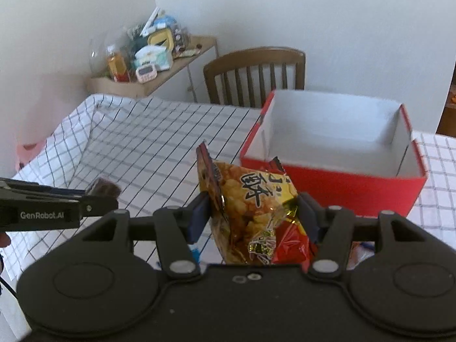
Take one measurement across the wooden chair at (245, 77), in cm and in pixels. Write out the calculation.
Actual span ≈ 45.9 cm
Opposite edges: (203, 77), (305, 77)
Apparent span = 305 - 203 = 102 px
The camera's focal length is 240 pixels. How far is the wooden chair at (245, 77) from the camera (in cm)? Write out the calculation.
Depth = focal length * actual span / apparent span = 240 * 45.9 / 102 = 108.0 cm
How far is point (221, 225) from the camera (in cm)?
12.5
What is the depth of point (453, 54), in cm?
86.7
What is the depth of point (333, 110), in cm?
49.5
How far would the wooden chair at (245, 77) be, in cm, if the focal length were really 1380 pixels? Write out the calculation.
Depth = focal length * actual span / apparent span = 1380 * 45.9 / 102 = 621.0 cm
